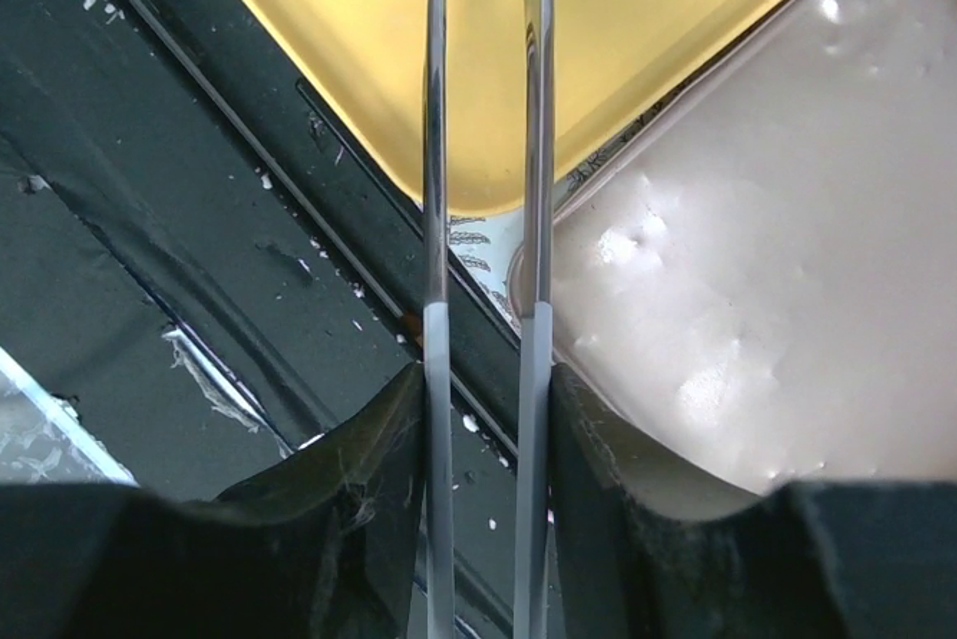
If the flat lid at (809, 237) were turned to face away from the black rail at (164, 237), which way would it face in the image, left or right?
right

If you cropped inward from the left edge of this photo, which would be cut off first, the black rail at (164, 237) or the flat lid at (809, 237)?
the black rail

